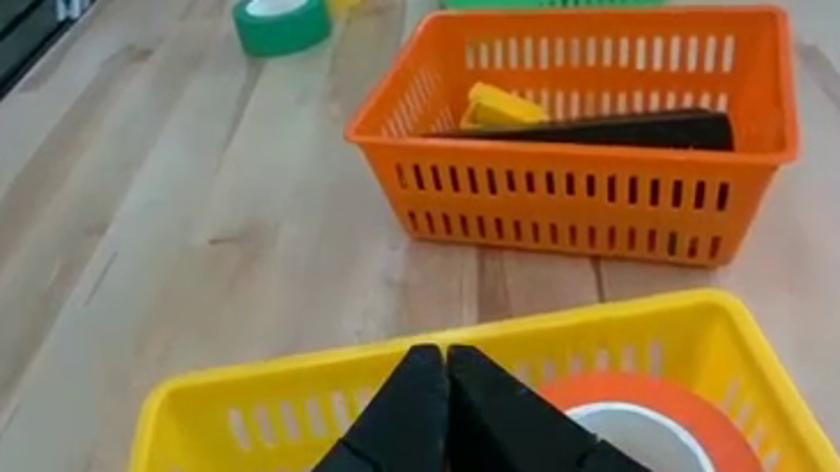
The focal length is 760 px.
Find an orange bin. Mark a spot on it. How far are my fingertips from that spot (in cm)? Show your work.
Where the fingertips would meet: pixel (461, 387), depth ≈ 10.9 cm
Orange bin: pixel (638, 203), depth ≈ 25.4 cm
Ahead = object depth − fingertip depth = 25.4 − 10.9 = 14.5 cm
Right of the fingertips ≈ 7.4 cm
Down from the fingertips ≈ -3.7 cm
Total distance = √(ahead² + right² + down²) = √(14.5² + 7.4² + (-3.7)²) = 16.7 cm
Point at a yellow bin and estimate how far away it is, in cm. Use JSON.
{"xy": [240, 424], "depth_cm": 19.8}
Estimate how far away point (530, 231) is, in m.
0.284
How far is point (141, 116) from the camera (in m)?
0.445
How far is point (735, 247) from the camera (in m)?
0.258
